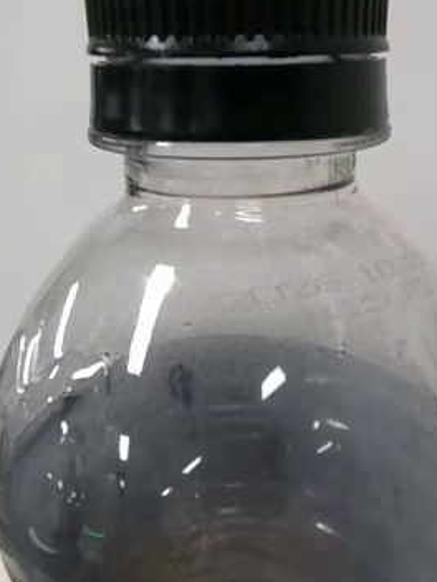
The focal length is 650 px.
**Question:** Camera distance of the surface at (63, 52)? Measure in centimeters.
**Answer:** 51.3 cm

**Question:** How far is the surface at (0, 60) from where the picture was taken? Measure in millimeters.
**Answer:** 580 mm

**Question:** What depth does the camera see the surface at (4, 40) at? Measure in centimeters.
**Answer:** 56.5 cm

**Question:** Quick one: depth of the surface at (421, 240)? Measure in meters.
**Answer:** 0.337 m

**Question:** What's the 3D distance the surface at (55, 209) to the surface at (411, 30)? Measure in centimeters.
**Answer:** 36.0 cm

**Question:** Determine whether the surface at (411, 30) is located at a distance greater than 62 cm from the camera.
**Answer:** nope

